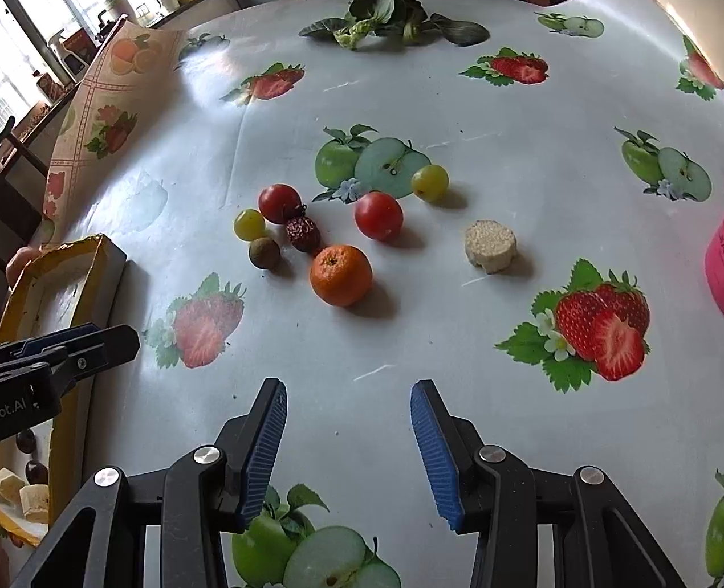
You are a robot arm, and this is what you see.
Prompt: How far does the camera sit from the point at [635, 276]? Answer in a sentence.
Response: Relative to the camera, the point at [635, 276] sits at a depth of 162 millimetres.

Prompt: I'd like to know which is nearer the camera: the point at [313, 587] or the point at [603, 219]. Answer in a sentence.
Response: Of the point at [313, 587] and the point at [603, 219], the camera is closer to the point at [313, 587].

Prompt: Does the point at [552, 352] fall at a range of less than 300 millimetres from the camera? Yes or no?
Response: Yes.

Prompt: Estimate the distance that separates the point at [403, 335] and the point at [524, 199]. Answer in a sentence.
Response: As the crow flies, the point at [403, 335] to the point at [524, 199] is 123 millimetres.

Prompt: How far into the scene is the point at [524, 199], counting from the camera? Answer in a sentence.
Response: From the viewpoint of this photo, the point at [524, 199] is 211 millimetres away.

